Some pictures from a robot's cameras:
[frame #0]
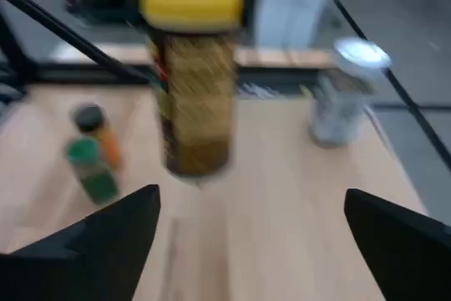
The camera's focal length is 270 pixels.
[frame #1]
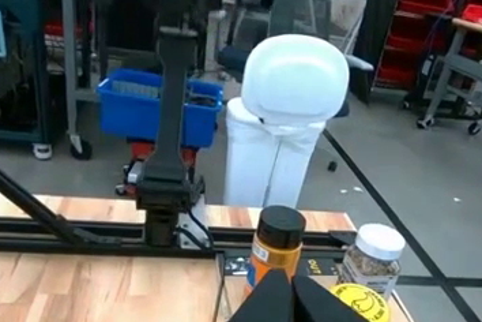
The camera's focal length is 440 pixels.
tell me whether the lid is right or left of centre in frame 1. Right
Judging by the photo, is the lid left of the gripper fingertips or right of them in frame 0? Left
